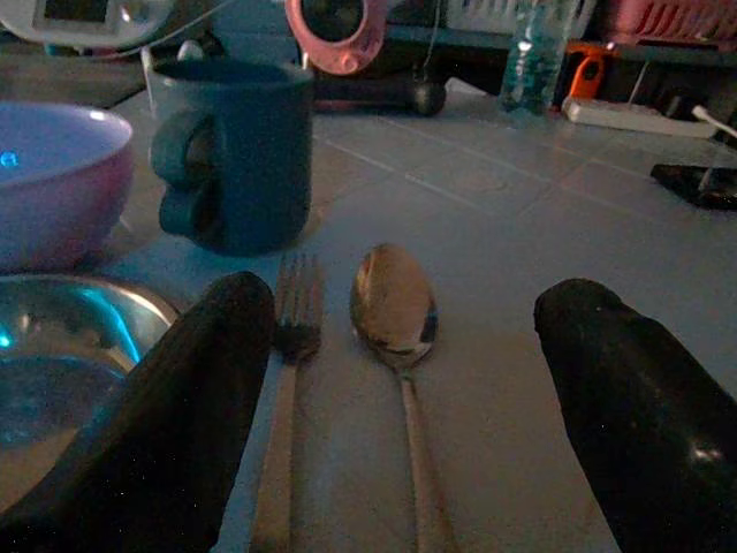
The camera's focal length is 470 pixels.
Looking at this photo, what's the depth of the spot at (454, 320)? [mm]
200 mm
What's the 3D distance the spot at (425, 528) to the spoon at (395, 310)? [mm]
84 mm
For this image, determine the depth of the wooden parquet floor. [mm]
wooden parquet floor not visible
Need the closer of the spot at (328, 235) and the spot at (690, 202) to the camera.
the spot at (328, 235)
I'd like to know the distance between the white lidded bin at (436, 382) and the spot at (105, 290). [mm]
white lidded bin not found
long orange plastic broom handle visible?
nope
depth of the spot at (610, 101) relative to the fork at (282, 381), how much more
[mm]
436 mm
